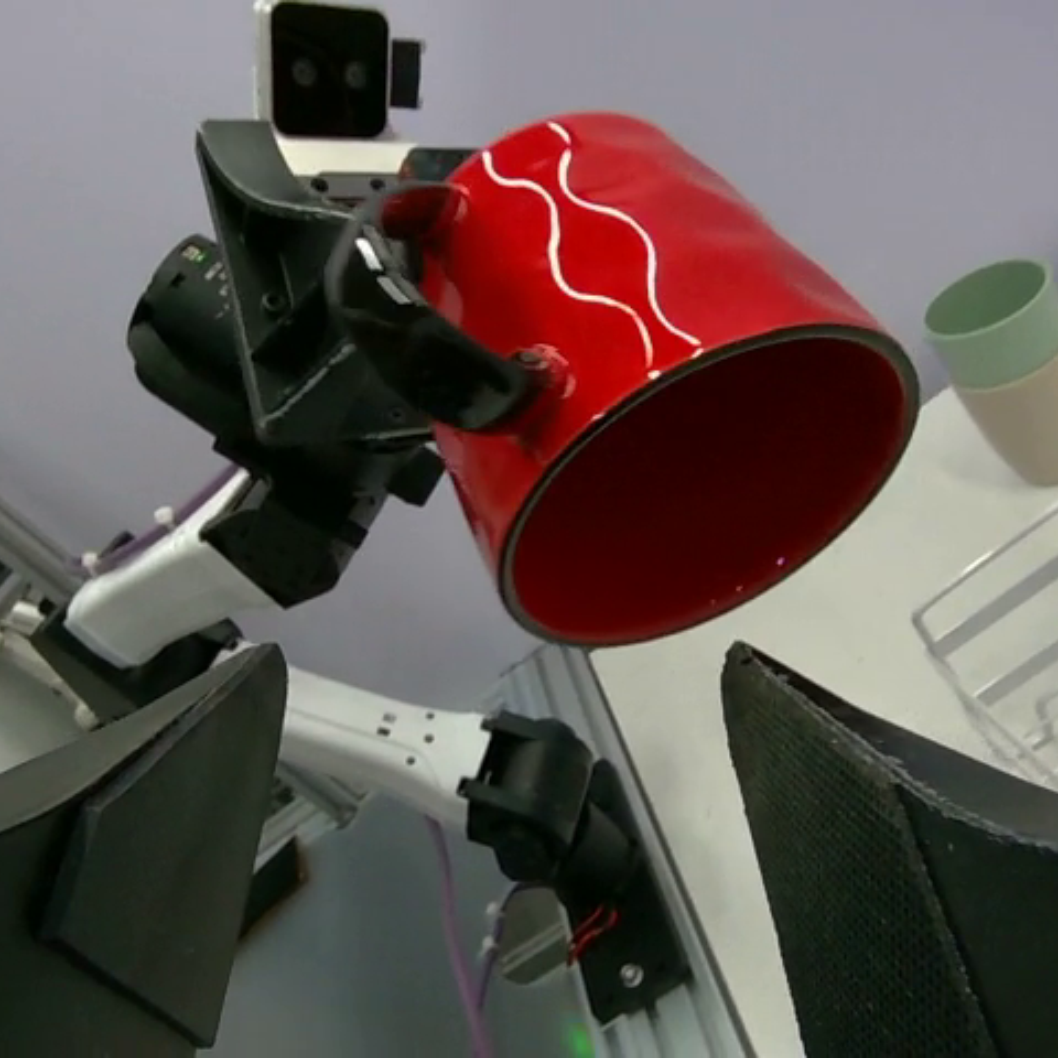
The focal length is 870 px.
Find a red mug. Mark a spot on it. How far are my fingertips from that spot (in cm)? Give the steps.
Where the fingertips would meet: at (498, 647), depth ≈ 14.9 cm
Red mug: at (750, 413), depth ≈ 19.4 cm
Forward = object depth − fingertip depth = 19.4 − 14.9 = 4.5 cm
Right of the fingertips ≈ 5.6 cm
Down from the fingertips ≈ -4.7 cm
Distance = √(forward² + right² + down²) = √(4.5² + 5.6² + (-4.7)²) = 8.6 cm
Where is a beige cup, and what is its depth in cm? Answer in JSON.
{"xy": [1034, 419], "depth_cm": 56.6}
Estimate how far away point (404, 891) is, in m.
0.754
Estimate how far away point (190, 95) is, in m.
0.609
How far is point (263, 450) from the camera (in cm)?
36.3
